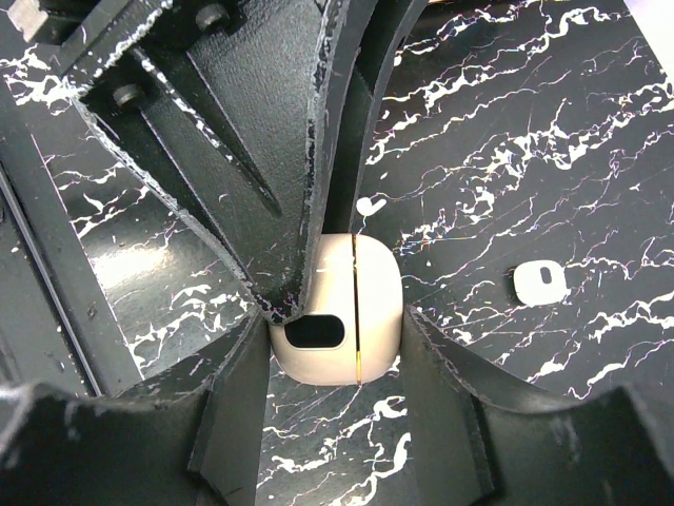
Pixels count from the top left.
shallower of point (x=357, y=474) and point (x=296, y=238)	point (x=296, y=238)
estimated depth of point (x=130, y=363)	36 cm
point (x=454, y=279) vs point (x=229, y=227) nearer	point (x=229, y=227)
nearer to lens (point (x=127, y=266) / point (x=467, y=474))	point (x=467, y=474)
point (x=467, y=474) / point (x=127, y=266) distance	38 cm
